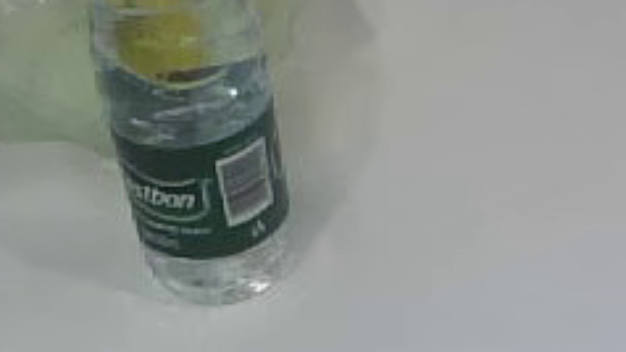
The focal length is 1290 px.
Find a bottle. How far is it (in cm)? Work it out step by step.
Position in the image: (177, 30)
Edges: (99, 78), (260, 51)
Span in pixels = √((260 - 99)² + (78 - 51)²) = 163 px
True span ≈ 5.4 cm
Distance from the camera = focal length · true span / span in pixels = 1290 · 5.4 / 163 = 42.7 cm
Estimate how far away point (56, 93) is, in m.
0.606
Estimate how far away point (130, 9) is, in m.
0.408
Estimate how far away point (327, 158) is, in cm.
56.7
